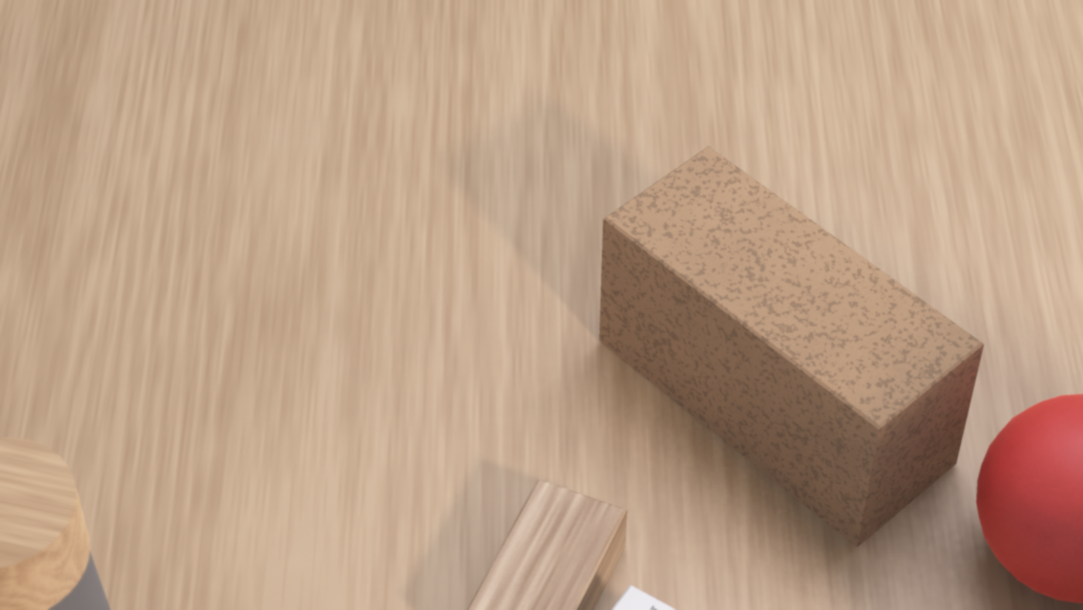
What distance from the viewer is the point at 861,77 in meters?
0.824

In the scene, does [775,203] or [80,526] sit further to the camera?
[775,203]

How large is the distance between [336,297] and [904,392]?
20.4cm

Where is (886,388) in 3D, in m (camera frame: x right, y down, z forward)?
(0.100, 0.024, 0.650)

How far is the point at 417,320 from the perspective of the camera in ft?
2.448

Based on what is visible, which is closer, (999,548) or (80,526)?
(80,526)

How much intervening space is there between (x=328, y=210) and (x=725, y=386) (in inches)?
6.55

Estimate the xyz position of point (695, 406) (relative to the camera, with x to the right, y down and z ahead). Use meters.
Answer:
(0.049, 0.032, 0.714)

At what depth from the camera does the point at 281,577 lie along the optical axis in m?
0.679

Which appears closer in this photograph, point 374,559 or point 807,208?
point 374,559

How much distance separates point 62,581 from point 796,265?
0.320 m

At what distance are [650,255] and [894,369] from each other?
0.084m

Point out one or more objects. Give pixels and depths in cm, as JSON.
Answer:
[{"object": "box", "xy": [786, 343], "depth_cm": 66.1}]

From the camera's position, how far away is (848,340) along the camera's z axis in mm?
662

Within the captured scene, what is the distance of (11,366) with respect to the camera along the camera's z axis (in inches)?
28.85

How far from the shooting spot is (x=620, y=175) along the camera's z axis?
791mm

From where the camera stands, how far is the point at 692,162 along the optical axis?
2.332 feet

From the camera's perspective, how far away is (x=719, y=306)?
2.204 feet
